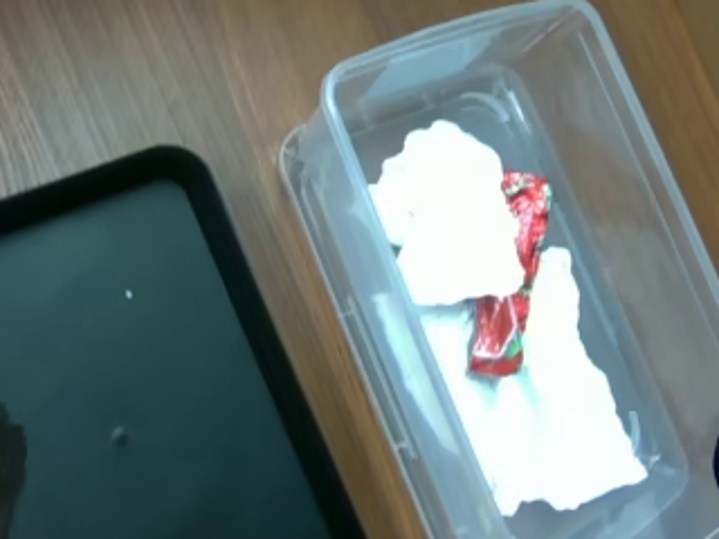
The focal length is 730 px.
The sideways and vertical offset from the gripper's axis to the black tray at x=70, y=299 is 0.16 m left and 0.17 m down.
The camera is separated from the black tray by 0.40 m.
